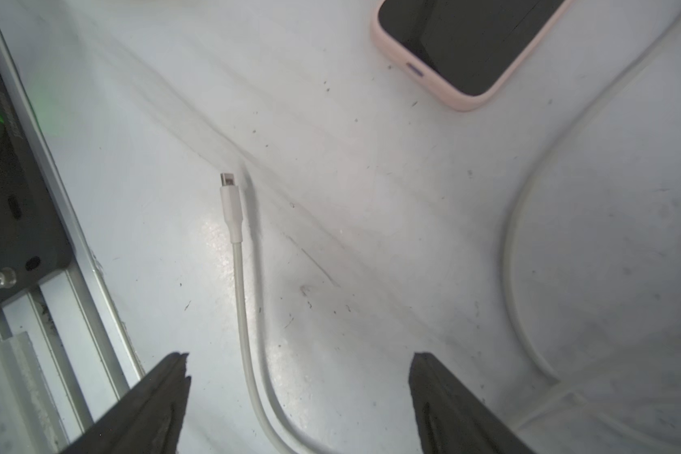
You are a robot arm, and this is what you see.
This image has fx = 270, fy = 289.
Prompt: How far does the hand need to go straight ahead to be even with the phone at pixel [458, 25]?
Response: Approx. 0.108m.

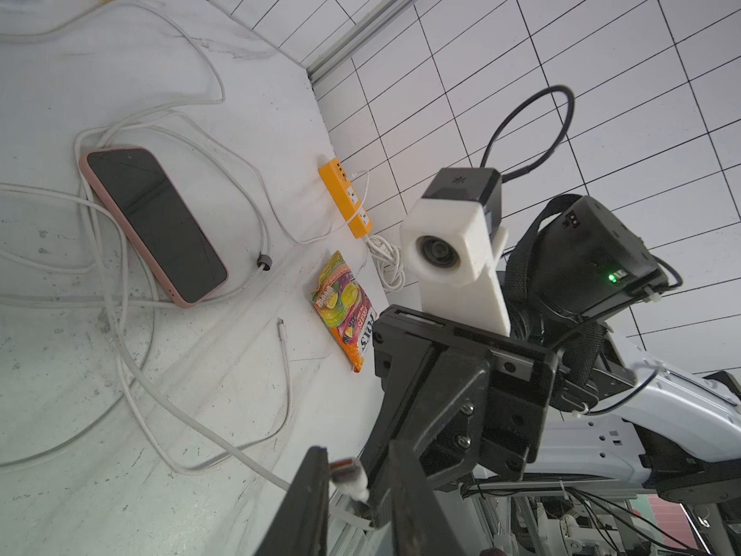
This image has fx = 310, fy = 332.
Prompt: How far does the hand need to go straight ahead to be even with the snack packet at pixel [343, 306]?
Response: Approx. 0.372m.

